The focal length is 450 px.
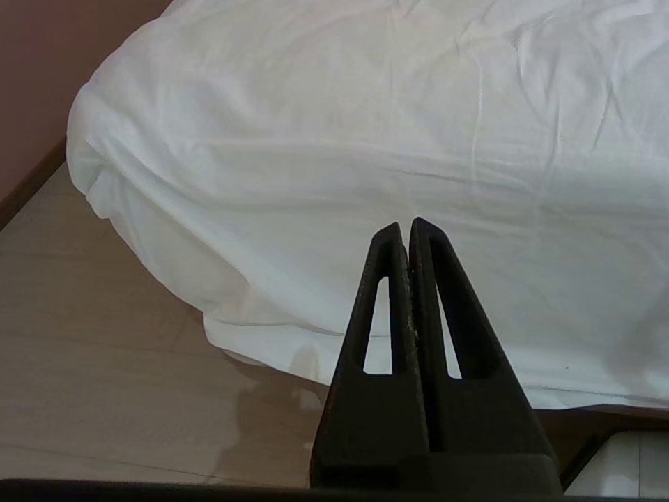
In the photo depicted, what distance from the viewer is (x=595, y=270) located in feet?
1.12

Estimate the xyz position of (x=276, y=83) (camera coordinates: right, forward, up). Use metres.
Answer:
(-0.046, 0.368, 0.133)

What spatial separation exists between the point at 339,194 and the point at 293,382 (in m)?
0.54

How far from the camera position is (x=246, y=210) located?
385mm

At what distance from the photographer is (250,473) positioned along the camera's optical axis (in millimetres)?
723

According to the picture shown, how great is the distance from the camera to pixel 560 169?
0.30m

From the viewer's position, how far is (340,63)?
36.4cm

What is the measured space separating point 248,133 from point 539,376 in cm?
34.6

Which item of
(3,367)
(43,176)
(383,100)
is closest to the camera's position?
(383,100)

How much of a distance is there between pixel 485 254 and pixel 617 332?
0.15m

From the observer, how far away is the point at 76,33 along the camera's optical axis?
1339 millimetres

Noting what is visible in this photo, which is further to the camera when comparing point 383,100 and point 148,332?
point 148,332

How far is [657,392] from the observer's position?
40.2cm

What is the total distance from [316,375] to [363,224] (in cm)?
18.3

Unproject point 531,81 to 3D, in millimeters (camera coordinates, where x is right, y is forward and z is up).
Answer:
(145, 327, 124)

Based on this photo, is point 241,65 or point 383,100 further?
point 241,65

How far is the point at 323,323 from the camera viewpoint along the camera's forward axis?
44.4cm

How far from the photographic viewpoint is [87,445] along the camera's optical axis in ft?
2.60

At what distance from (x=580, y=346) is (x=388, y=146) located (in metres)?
0.26

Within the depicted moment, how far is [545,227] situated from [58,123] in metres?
1.39

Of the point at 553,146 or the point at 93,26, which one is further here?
the point at 93,26

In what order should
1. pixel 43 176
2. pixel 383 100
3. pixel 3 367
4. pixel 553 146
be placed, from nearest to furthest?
pixel 553 146 → pixel 383 100 → pixel 3 367 → pixel 43 176

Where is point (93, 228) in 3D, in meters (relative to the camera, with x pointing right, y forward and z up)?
(-0.566, 1.116, 0.053)
